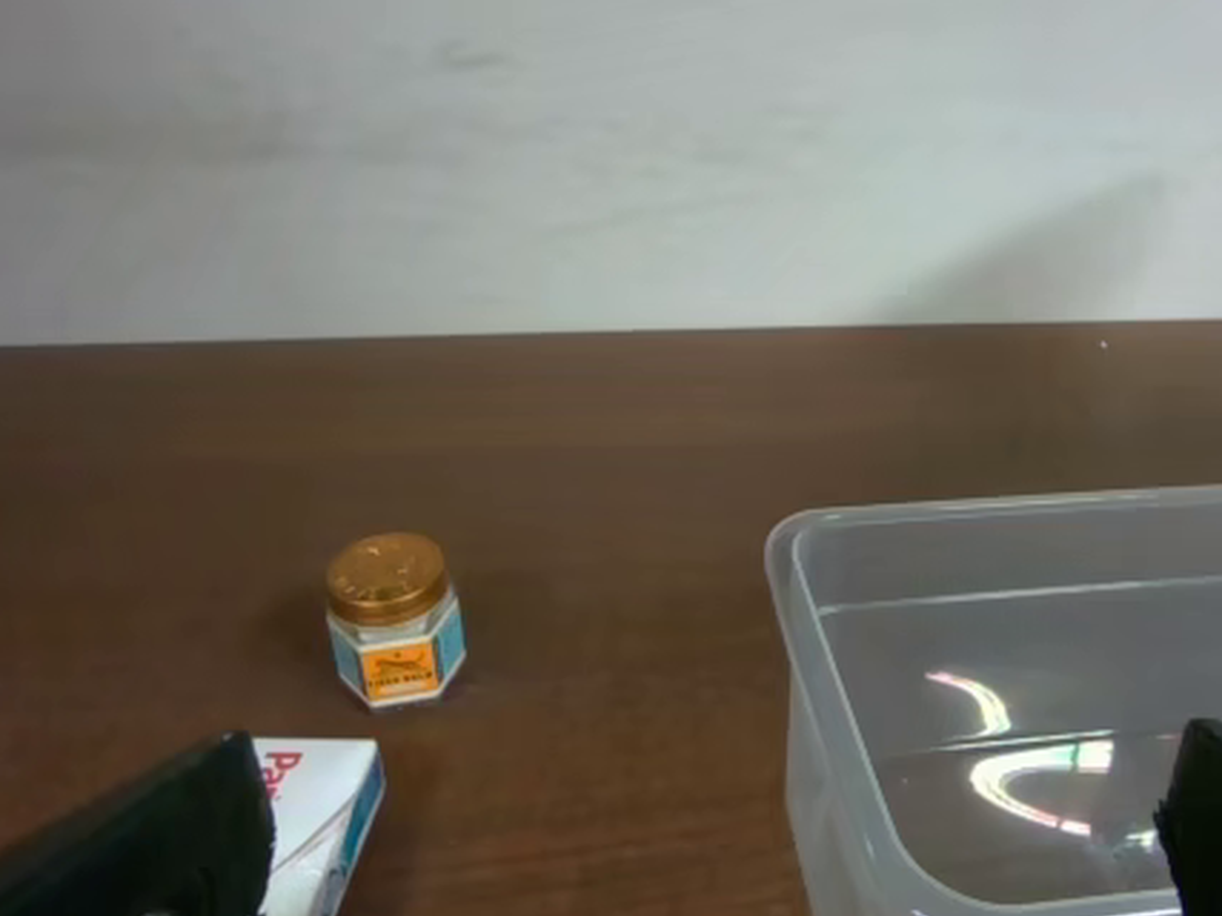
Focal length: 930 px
Question: How much distance separates the camera from the small jar located at (396, 619)?
a: 565 millimeters
b: 305 millimeters
Answer: b: 305 millimeters

Question: What would you say the width of the small jar located at (396, 619) is?
a: 42 millimeters
b: 70 millimeters
c: 117 millimeters
Answer: a: 42 millimeters

